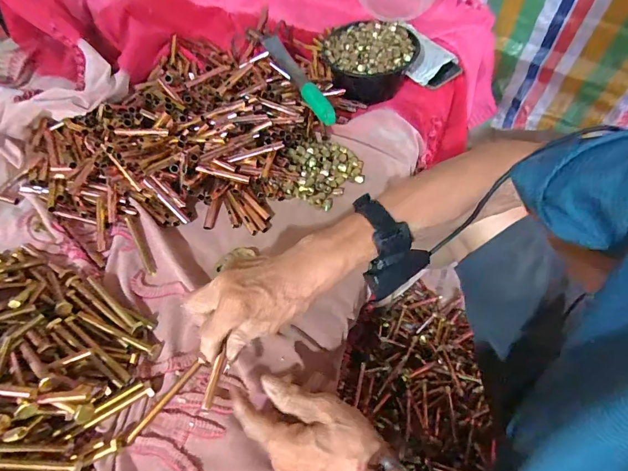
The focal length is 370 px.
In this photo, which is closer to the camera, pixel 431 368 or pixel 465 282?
pixel 465 282

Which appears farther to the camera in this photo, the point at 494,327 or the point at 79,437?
the point at 494,327

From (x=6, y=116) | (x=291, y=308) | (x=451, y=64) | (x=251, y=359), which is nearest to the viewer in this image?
(x=291, y=308)

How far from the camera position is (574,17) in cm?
74.8

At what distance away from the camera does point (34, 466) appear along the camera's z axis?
32.6 cm

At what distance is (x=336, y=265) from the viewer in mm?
356

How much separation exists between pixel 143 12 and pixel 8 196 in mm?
479

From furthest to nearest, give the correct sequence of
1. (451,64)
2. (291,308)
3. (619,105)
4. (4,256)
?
(619,105), (451,64), (4,256), (291,308)

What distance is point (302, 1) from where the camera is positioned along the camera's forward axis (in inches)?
33.43

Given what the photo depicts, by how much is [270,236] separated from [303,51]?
1.462 ft

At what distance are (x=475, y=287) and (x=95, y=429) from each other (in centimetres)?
49.1

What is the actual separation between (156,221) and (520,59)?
0.864 meters

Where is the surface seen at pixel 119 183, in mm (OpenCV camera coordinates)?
(-275, -74, 519)

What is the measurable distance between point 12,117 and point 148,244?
12.79 inches

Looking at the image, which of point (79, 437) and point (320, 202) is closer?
point (79, 437)

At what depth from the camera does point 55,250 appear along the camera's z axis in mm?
515

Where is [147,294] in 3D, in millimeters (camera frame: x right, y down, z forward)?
(-213, 75, 467)

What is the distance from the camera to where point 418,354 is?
0.784 meters

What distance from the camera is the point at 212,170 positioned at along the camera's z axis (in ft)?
1.738

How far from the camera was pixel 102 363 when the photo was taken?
40.0 centimetres

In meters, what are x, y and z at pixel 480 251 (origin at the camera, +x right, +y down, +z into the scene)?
(0.232, 0.022, 0.510)

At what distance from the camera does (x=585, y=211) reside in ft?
0.964

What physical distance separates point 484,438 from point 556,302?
0.337 meters
